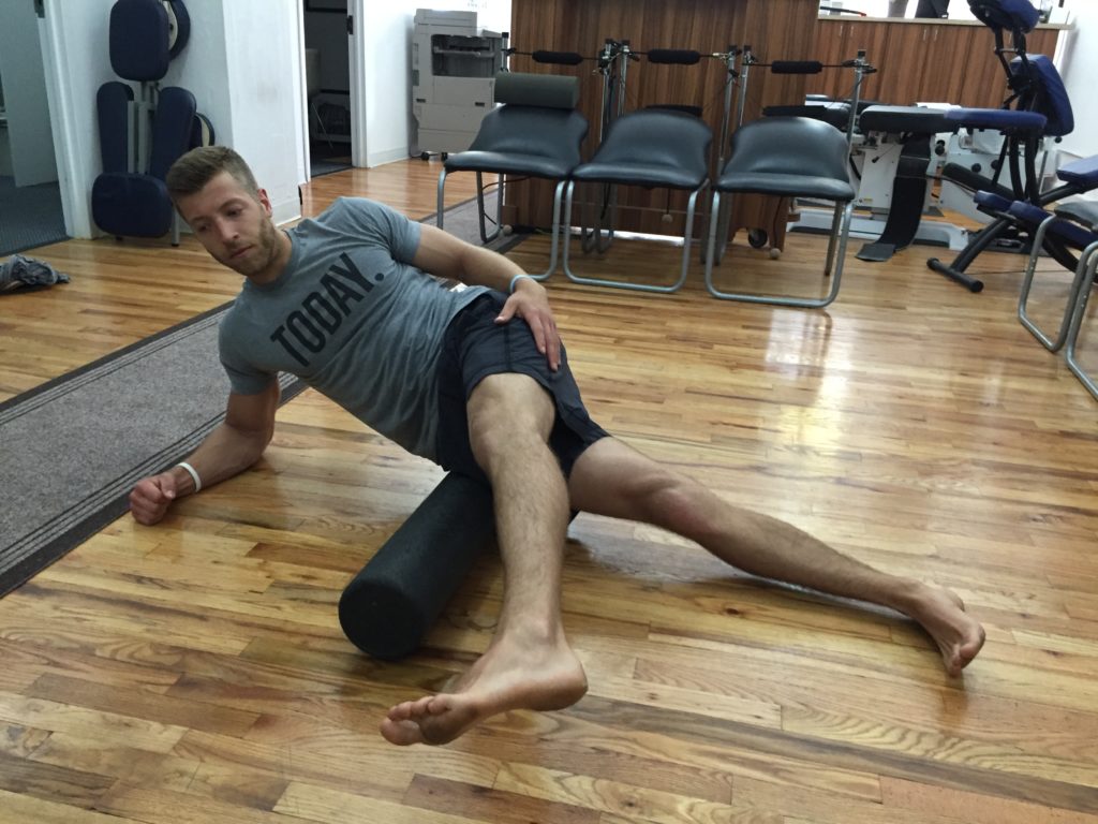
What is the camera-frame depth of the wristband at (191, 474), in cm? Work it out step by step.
Edge pixels: (182, 461), (201, 490)
Real size across the line of sight ≈ 7.8 cm
Apparent size = sqrt((201 - 182)^2 + (490 - 461)^2) = 35 px
Focal length ≈ 920 px
Depth = focal length * real size / apparent size = 920 * 7.8 / 35 = 205.0 cm
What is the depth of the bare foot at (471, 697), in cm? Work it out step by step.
Edge pixels: (380, 723), (582, 663)
Real size across the line of sight ≈ 28.1 cm
Apparent size = sqrt((582 - 380)^2 + (723 - 663)^2) = 211 px
Depth = focal length * real size / apparent size = 920 * 28.1 / 211 = 122.5 cm
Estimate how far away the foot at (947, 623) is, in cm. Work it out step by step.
Edge pixels: (911, 582), (968, 665)
Real size across the line of sight ≈ 17.8 cm
Apparent size = sqrt((968 - 911)^2 + (665 - 582)^2) = 101 px
Depth = focal length * real size / apparent size = 920 * 17.8 / 101 = 162.1 cm
